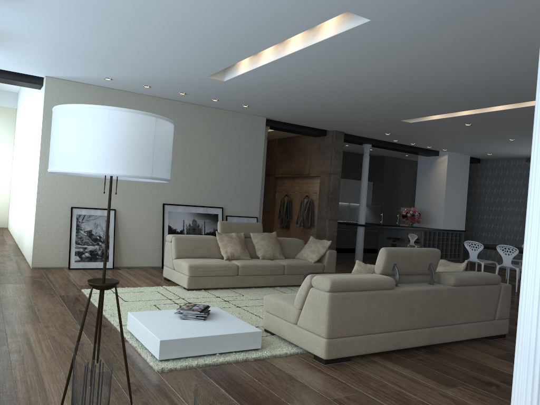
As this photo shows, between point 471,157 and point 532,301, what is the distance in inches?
488

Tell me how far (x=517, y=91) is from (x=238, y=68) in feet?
12.2

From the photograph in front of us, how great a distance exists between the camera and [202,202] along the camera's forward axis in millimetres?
8721

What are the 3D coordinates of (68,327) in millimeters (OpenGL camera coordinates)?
(-1847, -1150, -4292)

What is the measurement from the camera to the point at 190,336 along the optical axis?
145 inches

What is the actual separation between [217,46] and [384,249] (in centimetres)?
290

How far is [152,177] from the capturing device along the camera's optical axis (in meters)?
2.64

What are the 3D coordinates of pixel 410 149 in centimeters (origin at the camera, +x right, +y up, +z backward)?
(361, 136, -1202)

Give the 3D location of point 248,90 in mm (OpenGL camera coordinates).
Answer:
(-330, 1734, -7237)

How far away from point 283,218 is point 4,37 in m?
7.55

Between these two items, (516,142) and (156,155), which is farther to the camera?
(516,142)

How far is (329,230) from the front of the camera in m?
10.3

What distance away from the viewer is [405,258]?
4.44 metres

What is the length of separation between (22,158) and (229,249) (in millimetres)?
6209

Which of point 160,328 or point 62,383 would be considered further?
point 160,328

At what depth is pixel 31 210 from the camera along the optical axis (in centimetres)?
778

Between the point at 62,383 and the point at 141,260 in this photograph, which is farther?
the point at 141,260

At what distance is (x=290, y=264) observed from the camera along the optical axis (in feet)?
23.5

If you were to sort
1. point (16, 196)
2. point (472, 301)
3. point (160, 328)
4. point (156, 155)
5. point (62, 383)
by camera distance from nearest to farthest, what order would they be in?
point (156, 155) < point (62, 383) < point (160, 328) < point (472, 301) < point (16, 196)

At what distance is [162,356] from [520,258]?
1157 centimetres

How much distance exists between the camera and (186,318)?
4179mm

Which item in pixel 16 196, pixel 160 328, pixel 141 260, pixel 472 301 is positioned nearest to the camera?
pixel 160 328

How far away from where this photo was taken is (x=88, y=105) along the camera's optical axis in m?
2.48
